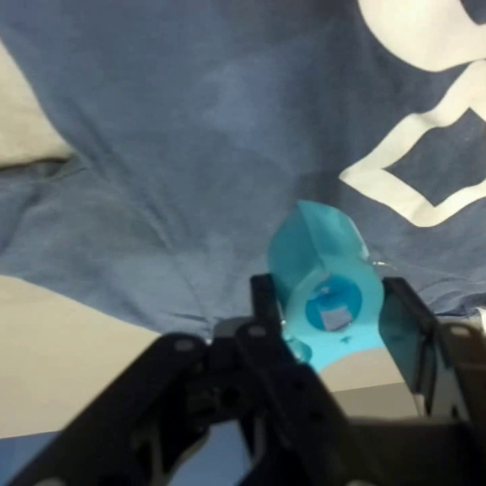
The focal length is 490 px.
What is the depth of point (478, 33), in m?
0.169
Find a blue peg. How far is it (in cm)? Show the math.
Pixel: (339, 249)
Edges: (308, 200), (344, 356)
Span in pixels = √((344 − 308)² + (356 − 200)²) = 160 px
Actual span ≈ 5.2 cm
Distance from the camera = focal length × actual span / span in pixels = 490 × 5.2 / 160 = 15.9 cm
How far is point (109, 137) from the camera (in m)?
0.197
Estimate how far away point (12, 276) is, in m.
0.260
